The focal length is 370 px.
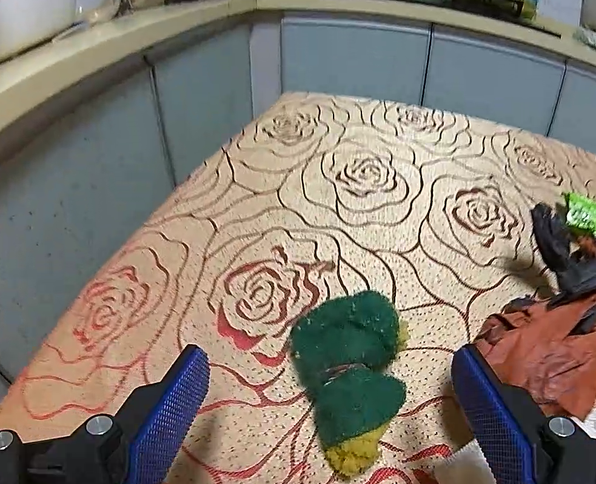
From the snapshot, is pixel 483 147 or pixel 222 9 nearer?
pixel 483 147

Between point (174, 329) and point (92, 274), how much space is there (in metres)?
0.328

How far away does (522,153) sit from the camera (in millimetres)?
341

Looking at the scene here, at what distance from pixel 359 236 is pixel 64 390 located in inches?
7.87

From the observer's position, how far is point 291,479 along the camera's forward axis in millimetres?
128

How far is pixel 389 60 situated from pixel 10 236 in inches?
33.05

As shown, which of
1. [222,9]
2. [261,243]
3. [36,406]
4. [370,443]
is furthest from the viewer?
[222,9]

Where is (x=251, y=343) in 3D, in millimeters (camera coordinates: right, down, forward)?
(-23, 50, 181)

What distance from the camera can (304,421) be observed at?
14.9 cm

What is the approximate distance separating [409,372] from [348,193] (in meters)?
0.151

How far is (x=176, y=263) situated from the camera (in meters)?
0.225

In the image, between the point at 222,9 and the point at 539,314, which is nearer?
the point at 539,314

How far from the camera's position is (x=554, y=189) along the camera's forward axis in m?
0.290

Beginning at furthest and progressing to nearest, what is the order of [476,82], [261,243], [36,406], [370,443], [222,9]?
[476,82], [222,9], [261,243], [36,406], [370,443]

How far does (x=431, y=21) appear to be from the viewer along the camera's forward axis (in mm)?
722

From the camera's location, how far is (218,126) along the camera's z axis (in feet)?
2.517

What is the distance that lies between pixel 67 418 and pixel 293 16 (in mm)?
909

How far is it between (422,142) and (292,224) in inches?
7.12

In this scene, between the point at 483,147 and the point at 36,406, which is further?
the point at 483,147

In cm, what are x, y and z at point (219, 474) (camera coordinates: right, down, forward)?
(-3.4, 9.5, 13.0)

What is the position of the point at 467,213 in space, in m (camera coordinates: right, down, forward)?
(0.126, -0.022, 0.259)

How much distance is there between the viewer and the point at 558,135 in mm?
795

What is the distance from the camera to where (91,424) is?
70mm
